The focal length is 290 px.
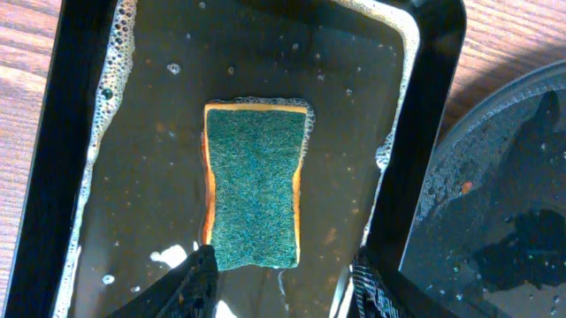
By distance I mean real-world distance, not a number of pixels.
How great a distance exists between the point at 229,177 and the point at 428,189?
13.9 centimetres

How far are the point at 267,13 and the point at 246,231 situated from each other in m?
0.123

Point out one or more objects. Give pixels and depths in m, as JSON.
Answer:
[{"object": "sponge", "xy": [255, 185], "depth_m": 0.149}]

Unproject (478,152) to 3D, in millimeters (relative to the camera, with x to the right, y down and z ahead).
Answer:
(137, -6, 203)

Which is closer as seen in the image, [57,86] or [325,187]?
[57,86]

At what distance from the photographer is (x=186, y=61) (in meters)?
0.160

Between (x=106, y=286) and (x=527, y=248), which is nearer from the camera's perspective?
(x=106, y=286)

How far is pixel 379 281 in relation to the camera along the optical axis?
7.0 cm

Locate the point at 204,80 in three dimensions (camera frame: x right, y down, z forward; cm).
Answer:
(-4.6, -4.5, 16.3)

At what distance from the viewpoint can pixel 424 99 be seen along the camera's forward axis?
0.170 m

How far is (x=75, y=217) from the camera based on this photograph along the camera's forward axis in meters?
0.156

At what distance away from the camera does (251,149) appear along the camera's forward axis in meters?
0.147

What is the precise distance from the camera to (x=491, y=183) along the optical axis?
0.681 feet

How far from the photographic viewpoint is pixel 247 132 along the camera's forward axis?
146 millimetres

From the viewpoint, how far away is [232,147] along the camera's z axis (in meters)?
0.145

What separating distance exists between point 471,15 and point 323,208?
6.58 inches

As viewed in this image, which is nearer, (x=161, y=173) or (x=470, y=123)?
(x=161, y=173)

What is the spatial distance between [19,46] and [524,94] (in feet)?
1.039
